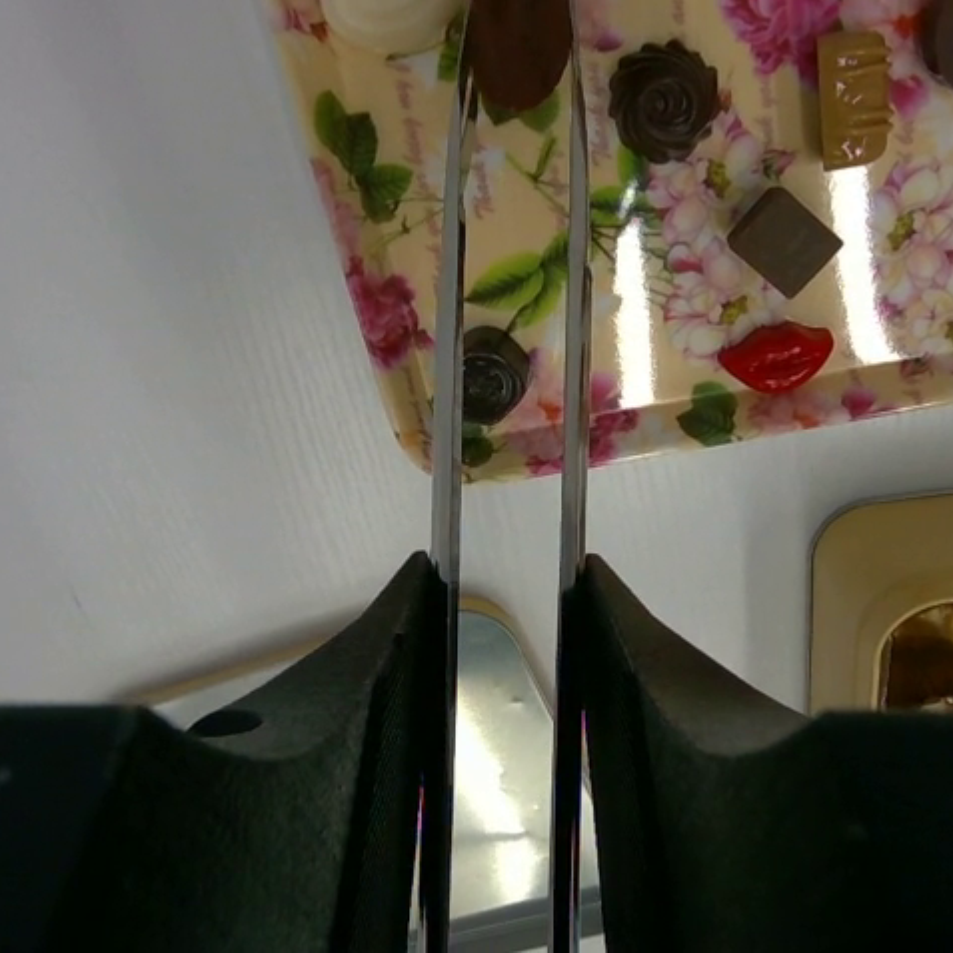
> If a robot that mixes up left and right were told to grab the one on the right in this view, which of the dark swirl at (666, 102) or the caramel block at (856, 118) would it grab?
The dark swirl.
> Suppose the dark swirl got nudged directly away from the caramel block at (856, 118). Would it move to the left or right in the image?
Left.
> If a curtain were drawn across the photo starting from the left edge, would the dark square be hidden before the centre is?
No.
